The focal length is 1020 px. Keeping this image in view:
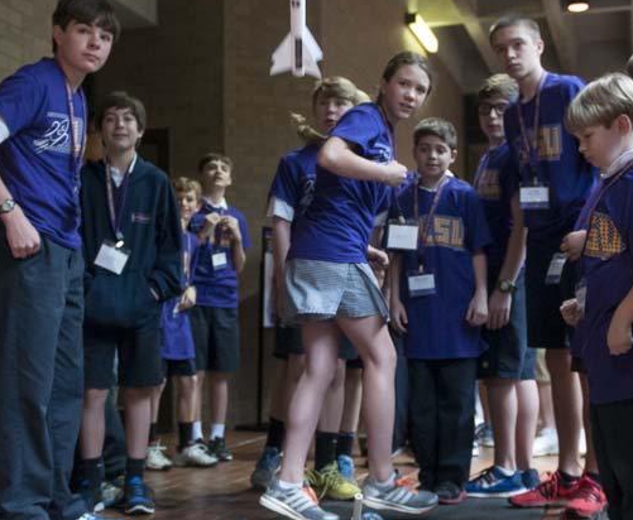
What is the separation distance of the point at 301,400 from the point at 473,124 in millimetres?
11667

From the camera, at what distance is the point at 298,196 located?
4.20 metres

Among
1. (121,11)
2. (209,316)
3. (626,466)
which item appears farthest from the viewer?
(121,11)

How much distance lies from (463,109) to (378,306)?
451 inches

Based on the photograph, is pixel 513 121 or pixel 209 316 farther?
pixel 209 316

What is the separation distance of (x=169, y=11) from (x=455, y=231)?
469cm

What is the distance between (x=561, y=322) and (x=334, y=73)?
199 inches

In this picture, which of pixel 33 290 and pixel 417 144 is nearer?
pixel 33 290

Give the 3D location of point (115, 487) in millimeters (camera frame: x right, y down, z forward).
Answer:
(-829, 942, 4177)

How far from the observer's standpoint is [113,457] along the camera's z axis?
14.3ft

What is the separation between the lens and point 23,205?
321 cm

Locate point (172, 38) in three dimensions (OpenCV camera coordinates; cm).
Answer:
(-116, -179, 817)

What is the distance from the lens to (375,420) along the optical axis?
355 centimetres

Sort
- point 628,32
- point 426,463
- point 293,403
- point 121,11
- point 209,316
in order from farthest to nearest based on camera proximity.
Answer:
1. point 628,32
2. point 121,11
3. point 209,316
4. point 426,463
5. point 293,403

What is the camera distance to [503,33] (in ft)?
13.0

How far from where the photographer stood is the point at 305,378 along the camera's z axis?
3589 mm

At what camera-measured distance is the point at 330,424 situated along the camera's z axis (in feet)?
14.2

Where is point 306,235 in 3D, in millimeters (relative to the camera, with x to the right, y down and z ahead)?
(-36, -88, 3624)

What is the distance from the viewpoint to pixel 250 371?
802 centimetres

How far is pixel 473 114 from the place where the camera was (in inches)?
579

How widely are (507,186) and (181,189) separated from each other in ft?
8.00

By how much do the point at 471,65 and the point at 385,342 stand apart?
1138 centimetres

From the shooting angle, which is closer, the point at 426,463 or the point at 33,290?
the point at 33,290
